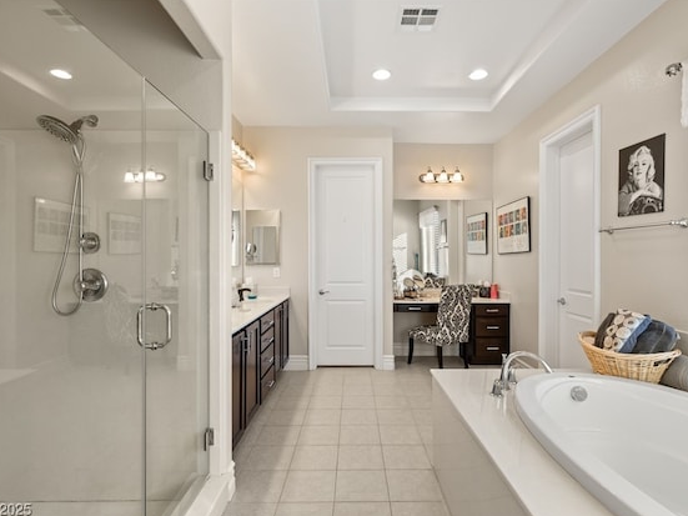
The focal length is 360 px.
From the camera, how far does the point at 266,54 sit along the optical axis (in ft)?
8.47

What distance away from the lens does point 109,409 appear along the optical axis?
1444 millimetres

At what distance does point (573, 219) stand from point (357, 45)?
2209 millimetres

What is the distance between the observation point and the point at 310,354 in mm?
3955

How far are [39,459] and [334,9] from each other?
2.66 meters

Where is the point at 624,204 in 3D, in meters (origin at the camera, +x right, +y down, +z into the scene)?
(1.79, -0.34, 2.23)

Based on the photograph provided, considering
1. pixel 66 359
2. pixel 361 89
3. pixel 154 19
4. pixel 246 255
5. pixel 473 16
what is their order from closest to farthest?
pixel 66 359
pixel 154 19
pixel 473 16
pixel 361 89
pixel 246 255

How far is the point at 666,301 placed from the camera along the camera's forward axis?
192cm

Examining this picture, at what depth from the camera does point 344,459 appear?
7.21 feet

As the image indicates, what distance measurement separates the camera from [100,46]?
1426 mm

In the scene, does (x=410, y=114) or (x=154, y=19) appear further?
(x=410, y=114)

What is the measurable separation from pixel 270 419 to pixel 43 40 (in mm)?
2503

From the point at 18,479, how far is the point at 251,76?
9.02 feet

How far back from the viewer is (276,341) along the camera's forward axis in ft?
11.1

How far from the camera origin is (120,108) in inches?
58.5

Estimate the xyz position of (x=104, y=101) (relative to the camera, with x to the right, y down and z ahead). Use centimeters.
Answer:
(-91, -60, 144)

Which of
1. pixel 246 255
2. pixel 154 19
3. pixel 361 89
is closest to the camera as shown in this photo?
pixel 154 19

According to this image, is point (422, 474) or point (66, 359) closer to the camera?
point (66, 359)

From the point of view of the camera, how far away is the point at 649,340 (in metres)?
1.77

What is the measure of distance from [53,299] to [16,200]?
1.15 feet

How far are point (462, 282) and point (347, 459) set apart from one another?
2753 millimetres

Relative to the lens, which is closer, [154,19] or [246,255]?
[154,19]

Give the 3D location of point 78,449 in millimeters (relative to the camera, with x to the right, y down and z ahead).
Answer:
(-967, 699, 1379)
